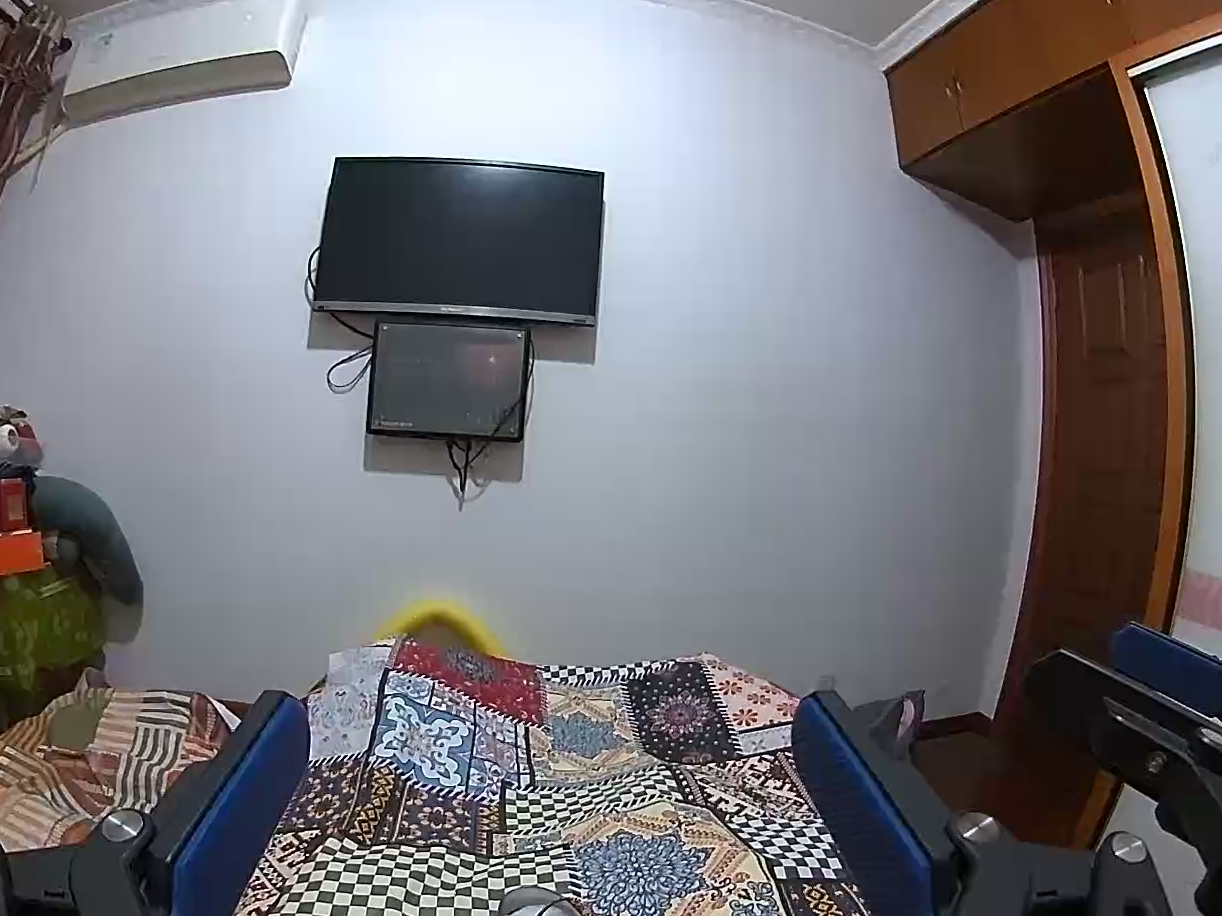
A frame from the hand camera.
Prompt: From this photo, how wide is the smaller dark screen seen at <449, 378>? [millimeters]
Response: roughly 383 mm

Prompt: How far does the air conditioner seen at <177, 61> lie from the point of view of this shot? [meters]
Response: roughly 1.159 m

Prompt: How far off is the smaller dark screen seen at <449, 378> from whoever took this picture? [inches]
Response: roughly 58.0 in

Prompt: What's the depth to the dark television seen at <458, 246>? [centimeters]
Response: roughly 142.4 cm

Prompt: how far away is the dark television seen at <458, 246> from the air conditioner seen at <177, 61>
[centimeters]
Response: roughly 112.6 cm

